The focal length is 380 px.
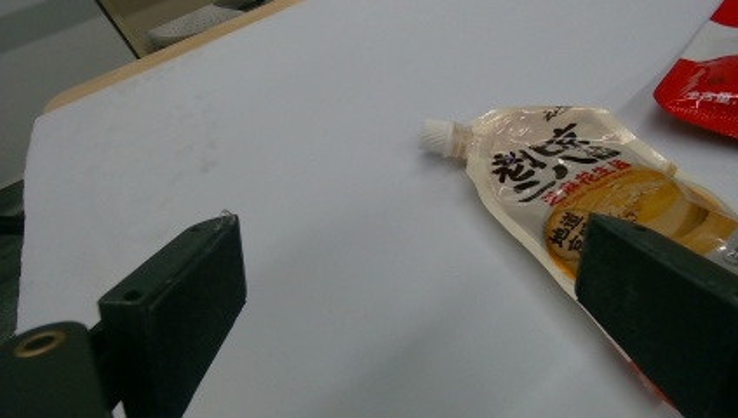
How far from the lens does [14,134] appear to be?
1.145 m

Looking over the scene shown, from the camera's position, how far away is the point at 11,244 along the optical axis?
113.3cm

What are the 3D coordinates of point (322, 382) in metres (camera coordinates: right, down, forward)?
(-0.019, 0.070, 0.152)

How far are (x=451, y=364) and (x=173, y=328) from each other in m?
0.113

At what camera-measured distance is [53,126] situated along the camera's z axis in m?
0.323

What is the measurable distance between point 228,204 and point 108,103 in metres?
0.201

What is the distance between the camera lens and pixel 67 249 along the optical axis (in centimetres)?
22.5

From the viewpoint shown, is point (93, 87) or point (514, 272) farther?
point (93, 87)

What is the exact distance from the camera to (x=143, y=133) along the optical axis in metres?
0.290

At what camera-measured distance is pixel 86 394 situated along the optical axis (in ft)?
0.155

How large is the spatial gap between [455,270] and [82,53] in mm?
1389

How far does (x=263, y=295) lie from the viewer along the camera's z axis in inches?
7.17

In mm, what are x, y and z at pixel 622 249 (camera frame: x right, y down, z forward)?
(52, 8, 77)

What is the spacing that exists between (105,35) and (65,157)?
43.59 inches

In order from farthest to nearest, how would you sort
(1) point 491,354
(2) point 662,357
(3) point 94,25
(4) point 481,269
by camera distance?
(3) point 94,25 → (4) point 481,269 → (1) point 491,354 → (2) point 662,357

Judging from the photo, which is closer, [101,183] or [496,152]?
[496,152]

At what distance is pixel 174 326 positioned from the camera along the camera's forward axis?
6.6 centimetres

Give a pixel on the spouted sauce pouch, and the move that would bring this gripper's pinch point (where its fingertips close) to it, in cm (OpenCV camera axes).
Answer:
(590, 188), offset (9.0, -1.6, 5.5)
